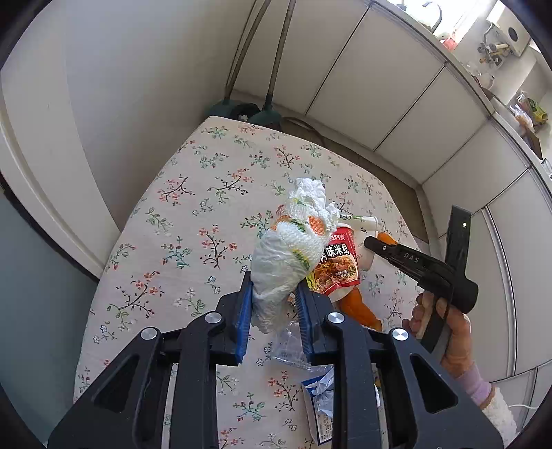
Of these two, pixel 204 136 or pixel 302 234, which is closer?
pixel 302 234

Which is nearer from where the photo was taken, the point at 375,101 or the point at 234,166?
the point at 234,166

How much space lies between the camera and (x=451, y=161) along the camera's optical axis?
33.04 inches

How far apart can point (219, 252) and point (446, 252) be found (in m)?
0.28

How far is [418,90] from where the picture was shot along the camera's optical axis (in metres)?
0.64

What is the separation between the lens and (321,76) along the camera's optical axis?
28.33 inches

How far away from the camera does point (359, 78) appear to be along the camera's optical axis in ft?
2.25

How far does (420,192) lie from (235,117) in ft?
3.68

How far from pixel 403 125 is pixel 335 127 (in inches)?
13.62

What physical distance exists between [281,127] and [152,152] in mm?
602

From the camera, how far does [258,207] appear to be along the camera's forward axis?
0.32 m

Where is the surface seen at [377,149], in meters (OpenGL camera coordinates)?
(0.528, 0.397, -0.964)

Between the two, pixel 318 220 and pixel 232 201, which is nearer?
pixel 318 220

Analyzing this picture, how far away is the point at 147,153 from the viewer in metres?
0.45

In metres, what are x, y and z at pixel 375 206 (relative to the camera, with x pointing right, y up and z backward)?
(0.223, 0.044, -0.436)

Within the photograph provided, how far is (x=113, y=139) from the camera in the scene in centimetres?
29.2

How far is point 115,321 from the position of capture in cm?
17.6

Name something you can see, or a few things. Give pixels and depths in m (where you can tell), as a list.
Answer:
- clear plastic wrapper (293, 349)
- crumpled white paper towel (293, 242): 0.102 m
- floral tablecloth (193, 214): 0.281 m
